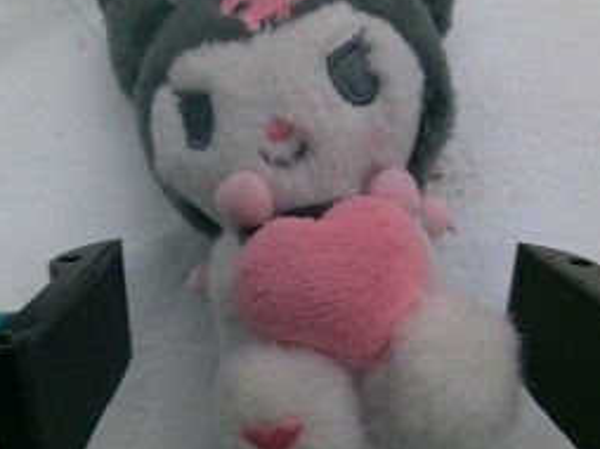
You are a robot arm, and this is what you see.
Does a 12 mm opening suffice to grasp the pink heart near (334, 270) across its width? No
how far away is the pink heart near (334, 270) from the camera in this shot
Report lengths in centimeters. Approx. 7.5 cm
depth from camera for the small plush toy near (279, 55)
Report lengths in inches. Approx. 3.4 in
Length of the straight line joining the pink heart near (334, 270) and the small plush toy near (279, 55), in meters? Approx. 0.039 m
